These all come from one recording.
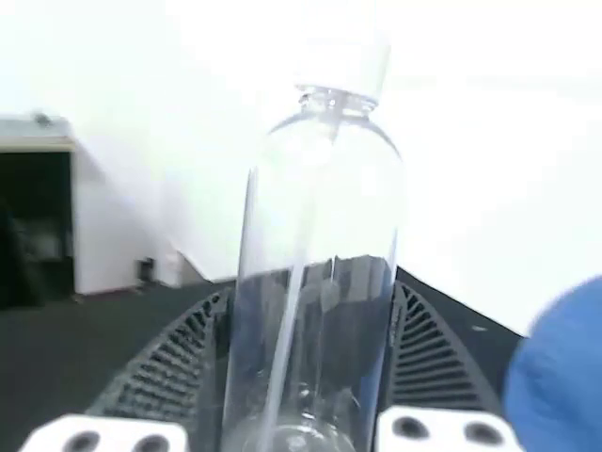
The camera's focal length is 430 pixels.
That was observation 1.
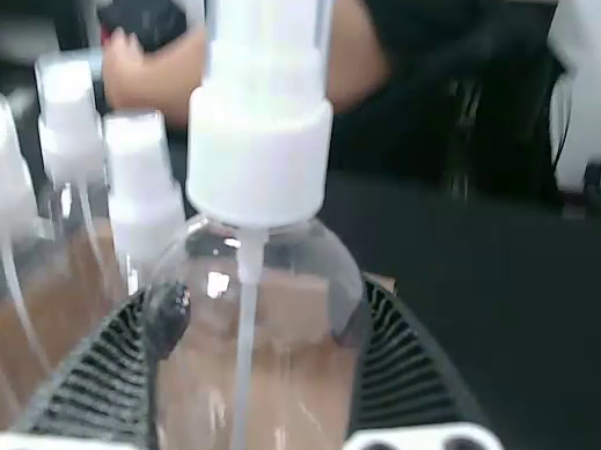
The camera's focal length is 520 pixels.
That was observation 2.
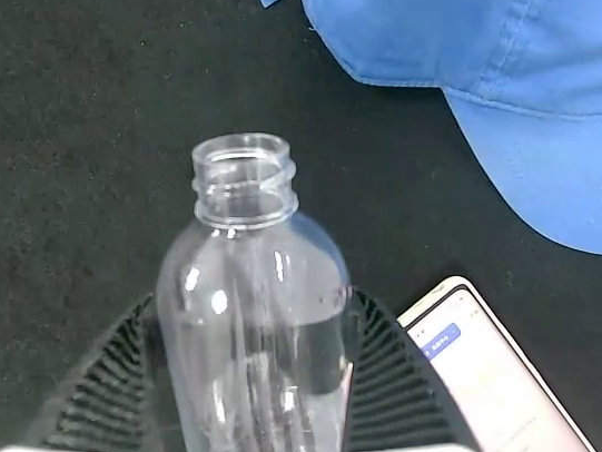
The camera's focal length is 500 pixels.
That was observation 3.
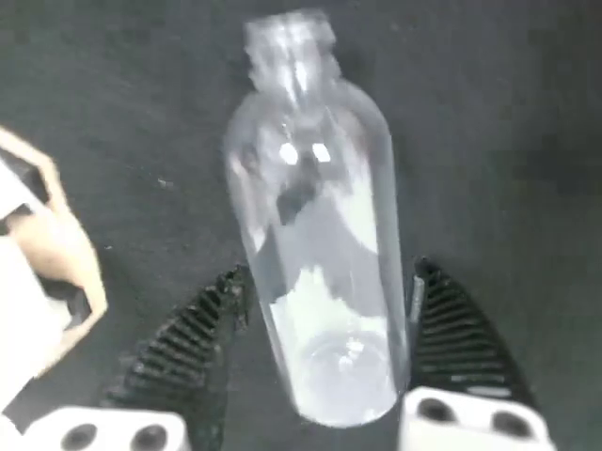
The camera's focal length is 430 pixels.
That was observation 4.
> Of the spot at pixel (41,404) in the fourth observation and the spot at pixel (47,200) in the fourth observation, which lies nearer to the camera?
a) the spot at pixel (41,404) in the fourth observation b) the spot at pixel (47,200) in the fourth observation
b
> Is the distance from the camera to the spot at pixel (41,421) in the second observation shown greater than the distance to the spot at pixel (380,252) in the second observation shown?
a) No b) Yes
a
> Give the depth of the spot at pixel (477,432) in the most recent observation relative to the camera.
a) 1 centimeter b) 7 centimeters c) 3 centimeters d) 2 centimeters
b
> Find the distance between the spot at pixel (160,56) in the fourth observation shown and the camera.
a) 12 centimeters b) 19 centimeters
a
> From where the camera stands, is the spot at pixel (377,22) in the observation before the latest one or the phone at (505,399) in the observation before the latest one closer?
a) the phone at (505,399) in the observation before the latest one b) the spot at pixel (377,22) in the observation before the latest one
b
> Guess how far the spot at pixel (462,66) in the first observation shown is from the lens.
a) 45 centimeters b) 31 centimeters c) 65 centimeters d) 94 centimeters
a
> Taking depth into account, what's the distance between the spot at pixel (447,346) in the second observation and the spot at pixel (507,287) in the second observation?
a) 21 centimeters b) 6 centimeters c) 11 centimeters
b
